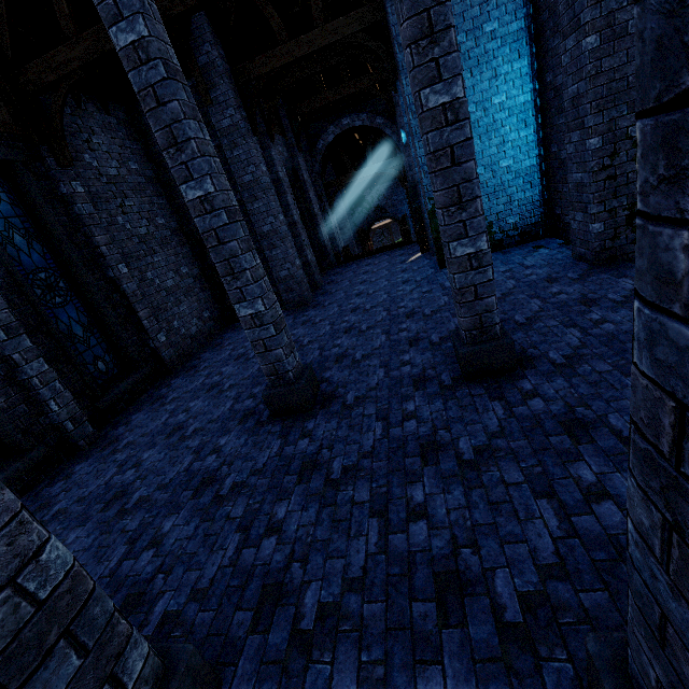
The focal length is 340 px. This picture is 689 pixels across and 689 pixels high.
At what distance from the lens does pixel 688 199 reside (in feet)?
2.13

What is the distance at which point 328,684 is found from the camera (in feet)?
7.49

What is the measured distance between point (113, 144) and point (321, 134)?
11008 mm

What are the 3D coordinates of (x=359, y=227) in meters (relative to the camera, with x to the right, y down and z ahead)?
(1.18, -9.48, 27.97)

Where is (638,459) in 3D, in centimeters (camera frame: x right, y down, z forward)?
(88, 34, 103)

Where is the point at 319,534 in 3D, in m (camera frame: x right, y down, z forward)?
(-0.25, 1.85, 3.36)

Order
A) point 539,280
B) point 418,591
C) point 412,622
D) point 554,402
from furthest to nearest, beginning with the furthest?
point 539,280 → point 554,402 → point 418,591 → point 412,622

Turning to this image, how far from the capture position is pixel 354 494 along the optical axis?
3.67m

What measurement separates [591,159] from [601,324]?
11.5 feet

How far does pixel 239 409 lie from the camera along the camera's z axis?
6.29 metres

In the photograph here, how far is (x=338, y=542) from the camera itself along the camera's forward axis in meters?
3.21

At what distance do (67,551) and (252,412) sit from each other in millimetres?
4212

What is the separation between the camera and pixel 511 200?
32.7 ft

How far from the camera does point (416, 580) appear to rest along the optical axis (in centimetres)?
270

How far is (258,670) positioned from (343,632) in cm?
66

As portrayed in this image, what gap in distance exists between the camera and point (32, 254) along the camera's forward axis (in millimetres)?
7105

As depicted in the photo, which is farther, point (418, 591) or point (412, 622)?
point (418, 591)

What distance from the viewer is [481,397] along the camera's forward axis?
447 cm

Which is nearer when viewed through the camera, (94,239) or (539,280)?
(539,280)

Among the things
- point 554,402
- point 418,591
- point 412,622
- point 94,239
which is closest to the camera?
point 412,622

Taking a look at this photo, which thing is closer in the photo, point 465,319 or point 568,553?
point 568,553

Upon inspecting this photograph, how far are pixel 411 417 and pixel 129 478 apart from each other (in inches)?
174

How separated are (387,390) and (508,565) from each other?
297 cm
